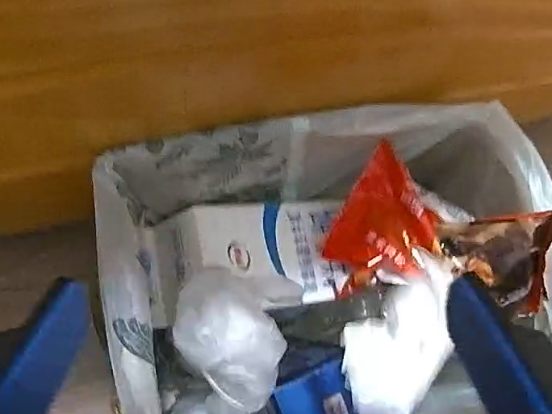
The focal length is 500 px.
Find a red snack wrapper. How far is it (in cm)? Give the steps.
Pixel: (383, 221)
Endpoints: (324, 256), (419, 192)
Apparent size = √((419 - 324)² + (256 - 192)²) = 115 px
Real size ≈ 7.4 cm
Distance from the camera = focal length × real size / apparent size = 500 × 7.4 / 115 = 32.2 cm
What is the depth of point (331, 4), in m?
0.185
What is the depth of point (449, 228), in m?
0.291
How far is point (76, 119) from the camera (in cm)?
20.5
